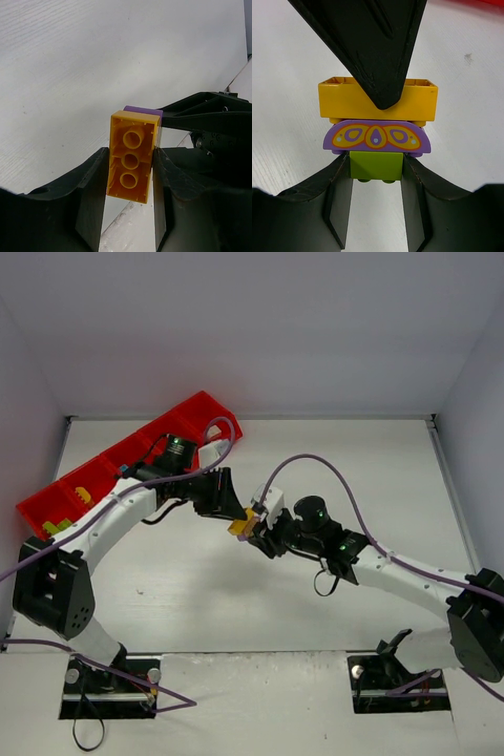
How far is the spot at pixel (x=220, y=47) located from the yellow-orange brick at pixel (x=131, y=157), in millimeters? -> Just about 475mm.
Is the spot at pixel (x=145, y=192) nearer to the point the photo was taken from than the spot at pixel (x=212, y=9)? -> yes
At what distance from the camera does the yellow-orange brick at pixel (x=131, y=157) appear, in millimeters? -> About 146mm from the camera.
